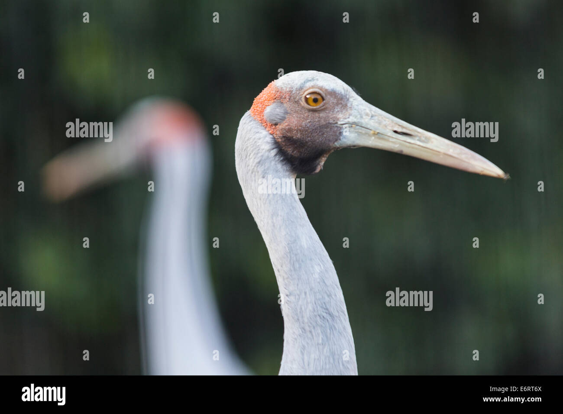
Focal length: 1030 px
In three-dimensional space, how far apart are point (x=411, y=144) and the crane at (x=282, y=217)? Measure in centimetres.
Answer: About 13.1 centimetres.
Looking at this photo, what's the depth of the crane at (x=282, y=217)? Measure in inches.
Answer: About 34.9 inches.
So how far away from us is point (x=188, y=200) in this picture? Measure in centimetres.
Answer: About 110.6 centimetres.
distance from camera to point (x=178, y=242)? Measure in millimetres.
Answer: About 1039 millimetres.
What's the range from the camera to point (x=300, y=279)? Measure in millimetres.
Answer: About 881 millimetres.
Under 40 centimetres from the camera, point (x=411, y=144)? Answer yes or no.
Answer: No.
